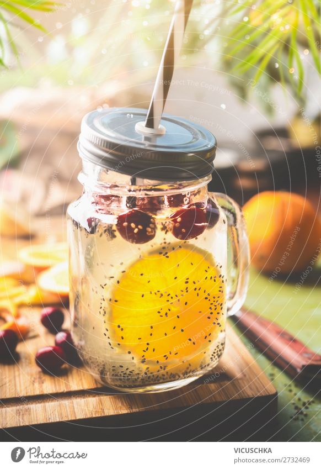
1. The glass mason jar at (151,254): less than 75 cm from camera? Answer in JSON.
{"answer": true}
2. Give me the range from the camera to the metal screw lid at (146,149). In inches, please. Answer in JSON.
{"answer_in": 14.7}
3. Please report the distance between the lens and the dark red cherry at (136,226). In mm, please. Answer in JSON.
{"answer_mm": 391}
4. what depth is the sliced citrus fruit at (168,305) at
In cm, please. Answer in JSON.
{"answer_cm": 40.2}
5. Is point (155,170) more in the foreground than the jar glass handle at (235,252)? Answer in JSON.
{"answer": true}
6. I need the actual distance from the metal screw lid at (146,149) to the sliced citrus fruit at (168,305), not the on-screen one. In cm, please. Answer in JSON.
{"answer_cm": 8.2}
